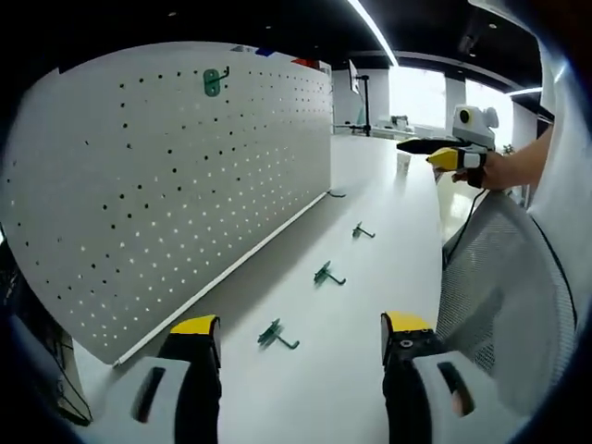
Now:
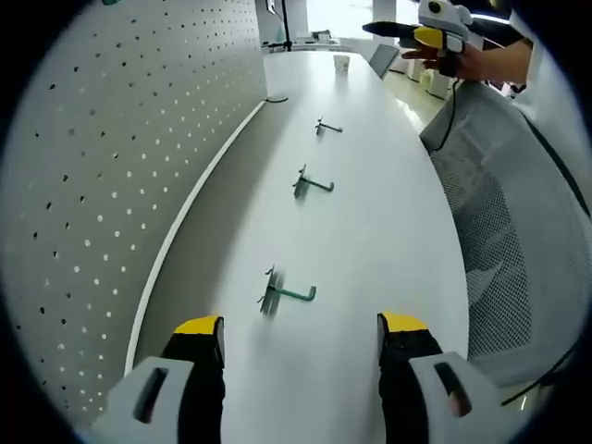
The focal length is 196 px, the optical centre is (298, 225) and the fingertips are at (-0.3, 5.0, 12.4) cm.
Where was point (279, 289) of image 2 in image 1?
[277, 334]
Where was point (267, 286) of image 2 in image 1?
[268, 328]
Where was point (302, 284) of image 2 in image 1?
[291, 337]
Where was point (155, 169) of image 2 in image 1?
[211, 225]
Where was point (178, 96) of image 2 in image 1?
[251, 171]
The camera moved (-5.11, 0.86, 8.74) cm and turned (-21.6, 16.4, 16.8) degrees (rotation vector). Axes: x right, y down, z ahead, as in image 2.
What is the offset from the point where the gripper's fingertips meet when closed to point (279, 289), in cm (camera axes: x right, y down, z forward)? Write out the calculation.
Same point in image 1: (277, 334)
Lens distortion: too large to triangulate
Estimated depth ≈ 16.5 cm
Right of the camera ≈ -1.6 cm
Down from the camera ≈ 5.6 cm
From the fingertips = (right, down, depth) − fingertips = (-1.6, 5.6, 16.5) − (-0.3, 5.0, 12.4) = (-1.3, 0.6, 4.1) cm
Between the fingers? no
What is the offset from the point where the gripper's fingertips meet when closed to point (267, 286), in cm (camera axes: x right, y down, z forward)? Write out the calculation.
Same point in image 1: (268, 328)
Lens distortion: too large to triangulate
Estimated depth ≈ 16.0 cm
Right of the camera ≈ -2.7 cm
Down from the camera ≈ 5.2 cm
From the fingertips = (right, down, depth) − fingertips = (-2.7, 5.2, 16.0) − (-0.3, 5.0, 12.4) = (-2.4, 0.2, 3.6) cm
Between the fingers? no
